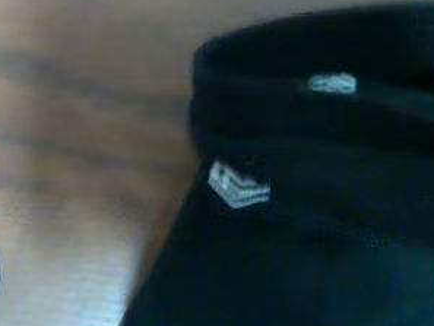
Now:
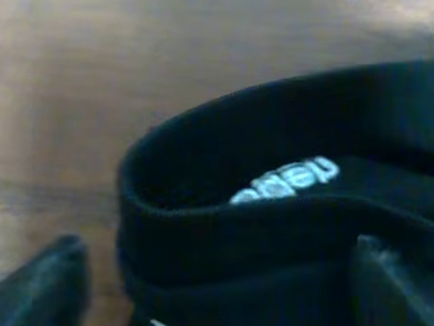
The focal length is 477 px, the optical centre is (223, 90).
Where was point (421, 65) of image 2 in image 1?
[425, 4]
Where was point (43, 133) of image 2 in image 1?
[123, 47]
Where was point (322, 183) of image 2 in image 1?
[340, 91]
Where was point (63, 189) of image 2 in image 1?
[138, 90]
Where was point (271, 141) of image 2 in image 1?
[303, 57]
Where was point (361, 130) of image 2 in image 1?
[374, 54]
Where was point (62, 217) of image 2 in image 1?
[136, 111]
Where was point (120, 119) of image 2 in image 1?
[183, 39]
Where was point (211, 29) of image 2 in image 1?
out of view
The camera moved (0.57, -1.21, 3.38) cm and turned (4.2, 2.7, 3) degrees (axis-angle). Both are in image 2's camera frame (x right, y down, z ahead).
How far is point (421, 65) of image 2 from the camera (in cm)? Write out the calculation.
Match in image 1: (425, 4)
Lens distortion: small
With the camera's turn undone = (425, 4) rotated by (-4.2, -2.7, -3) degrees = (393, 31)
Parallax in y = 31 - 65 = -34 px
Pixels from centre = 31 - 90 = -59 px
Depth = (focal length * move down - pixels from centre * move ahead) / parallax = (477 * (-1.21) - (-59) * 3.38) / (-34) = (-577.17 - (-199.42)) / (-34) = -377.75 / (-34) = 11.1 cm
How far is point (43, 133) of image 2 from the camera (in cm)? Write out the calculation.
Match in image 1: (123, 47)
Lens distortion: small
With the camera's turn undone = (123, 47) rotated by (-4.2, -2.7, -3) degrees = (98, 88)
Parallax in x = 98 - 43 = 55 px
Pixels from centre = 98 - 223 = -125 px
Depth = (focal length * move right - pixels from centre * move ahead) / parallax = (477 * 0.57 - (-125) * 3.38) / 55 = (271.89 - (-422.5)) / 55 = 694.39 / 55 = 12.6 cm
